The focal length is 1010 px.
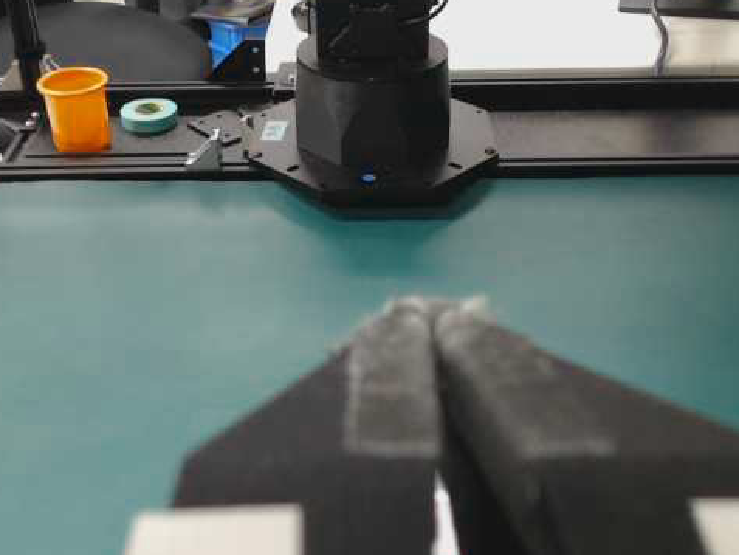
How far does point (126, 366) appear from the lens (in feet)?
1.947

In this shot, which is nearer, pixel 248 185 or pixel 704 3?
pixel 248 185

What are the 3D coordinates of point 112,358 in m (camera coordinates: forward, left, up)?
(0.601, 0.154, -0.049)

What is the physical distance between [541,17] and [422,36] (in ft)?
1.491

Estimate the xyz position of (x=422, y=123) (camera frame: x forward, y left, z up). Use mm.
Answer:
(745, -39, 114)

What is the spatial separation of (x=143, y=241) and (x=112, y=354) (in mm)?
130

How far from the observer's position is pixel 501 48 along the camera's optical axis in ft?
3.443

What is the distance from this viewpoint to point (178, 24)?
5.833 feet

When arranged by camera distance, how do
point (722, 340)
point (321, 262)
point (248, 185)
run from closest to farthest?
point (722, 340)
point (321, 262)
point (248, 185)

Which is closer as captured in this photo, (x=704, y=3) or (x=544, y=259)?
(x=544, y=259)

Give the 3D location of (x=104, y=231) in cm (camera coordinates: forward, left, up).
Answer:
(72.4, 19.1, 3.3)

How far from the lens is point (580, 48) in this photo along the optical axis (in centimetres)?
105.2

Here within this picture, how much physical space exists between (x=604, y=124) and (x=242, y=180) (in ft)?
1.048

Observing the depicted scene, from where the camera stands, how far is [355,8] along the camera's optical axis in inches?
27.49

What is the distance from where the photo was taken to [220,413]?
1.836ft

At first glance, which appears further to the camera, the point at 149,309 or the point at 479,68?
the point at 479,68

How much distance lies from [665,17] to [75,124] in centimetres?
67.4

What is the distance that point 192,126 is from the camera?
0.872 meters

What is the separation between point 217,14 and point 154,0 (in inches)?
40.08

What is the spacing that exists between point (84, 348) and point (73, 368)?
2.0cm

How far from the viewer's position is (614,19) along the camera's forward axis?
1125 mm

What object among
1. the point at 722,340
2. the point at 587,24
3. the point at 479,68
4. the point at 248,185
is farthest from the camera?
the point at 587,24

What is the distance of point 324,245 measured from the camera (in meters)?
0.708
